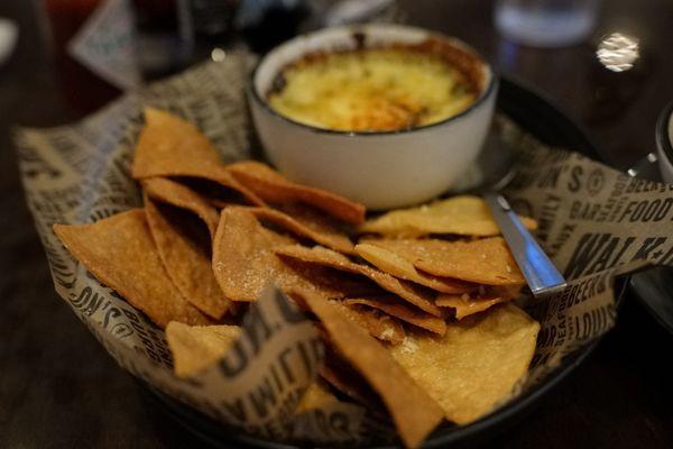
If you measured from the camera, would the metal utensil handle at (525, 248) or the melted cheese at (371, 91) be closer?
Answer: The metal utensil handle.
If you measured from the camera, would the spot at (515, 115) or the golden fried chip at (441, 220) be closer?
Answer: The golden fried chip at (441, 220).
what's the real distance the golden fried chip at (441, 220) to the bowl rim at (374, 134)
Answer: 4.5 cm.
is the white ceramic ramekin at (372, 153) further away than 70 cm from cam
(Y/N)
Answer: N.
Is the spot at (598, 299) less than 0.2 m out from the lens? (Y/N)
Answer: N.
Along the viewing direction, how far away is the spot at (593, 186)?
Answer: 41.8 cm.
